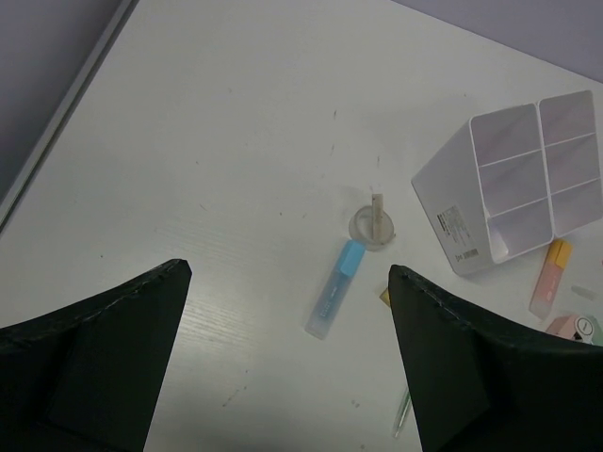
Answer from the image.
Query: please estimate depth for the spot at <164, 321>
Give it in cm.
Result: I'd say 12.7cm.
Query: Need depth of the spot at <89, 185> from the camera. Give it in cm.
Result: About 39.8cm.
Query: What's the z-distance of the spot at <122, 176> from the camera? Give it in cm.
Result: The camera is 40.9cm from the spot at <122, 176>.
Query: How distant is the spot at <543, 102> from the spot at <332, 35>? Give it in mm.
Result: I get 303mm.
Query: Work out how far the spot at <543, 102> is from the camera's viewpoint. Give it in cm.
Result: Roughly 40.6cm.
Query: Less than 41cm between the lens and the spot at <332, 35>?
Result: no
